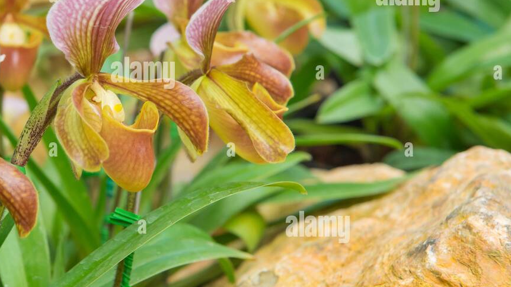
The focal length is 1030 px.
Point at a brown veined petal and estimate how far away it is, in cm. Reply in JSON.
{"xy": [168, 104], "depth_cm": 39.8}
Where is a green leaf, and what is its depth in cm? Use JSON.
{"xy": [117, 254], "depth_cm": 41.6}
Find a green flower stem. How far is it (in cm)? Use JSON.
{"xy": [19, 159], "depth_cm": 40.2}
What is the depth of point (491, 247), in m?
0.44
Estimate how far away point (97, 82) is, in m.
0.40
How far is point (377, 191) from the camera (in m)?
0.57
